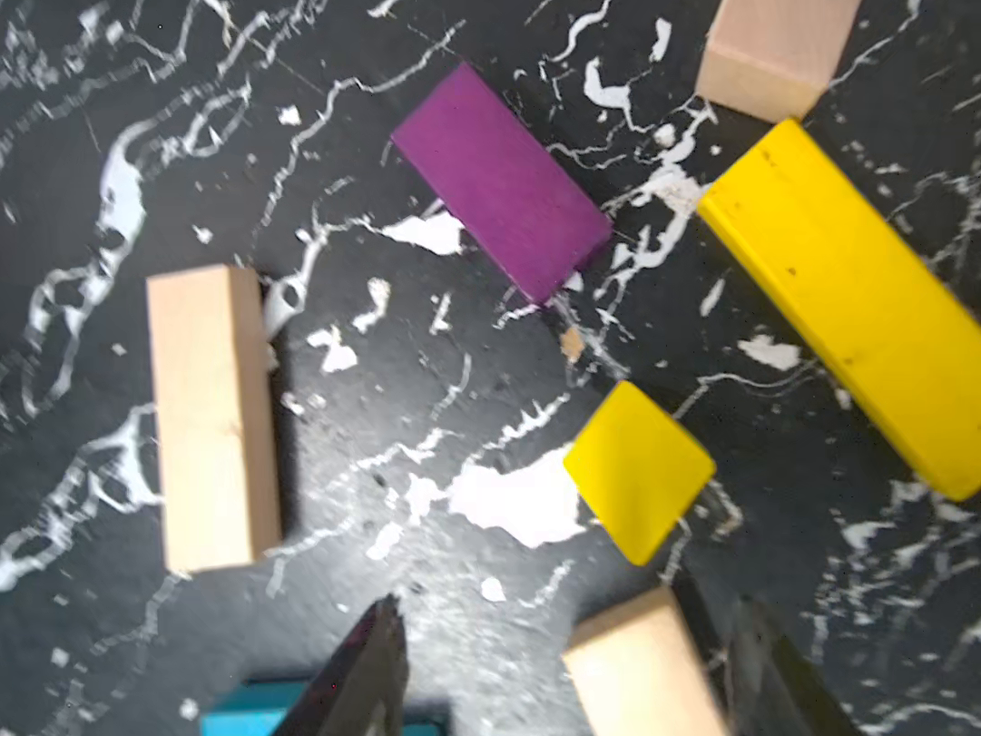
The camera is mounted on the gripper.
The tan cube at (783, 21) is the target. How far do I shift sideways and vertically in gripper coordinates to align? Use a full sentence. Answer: It's 4.8 cm to the right and 7.6 cm up in the gripper's frame.
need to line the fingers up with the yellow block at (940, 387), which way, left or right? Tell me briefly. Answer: Right.
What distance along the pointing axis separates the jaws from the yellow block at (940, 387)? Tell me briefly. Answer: Around 5.5 cm to go.
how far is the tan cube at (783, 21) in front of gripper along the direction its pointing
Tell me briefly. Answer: 8.5 cm in the pointing direction.
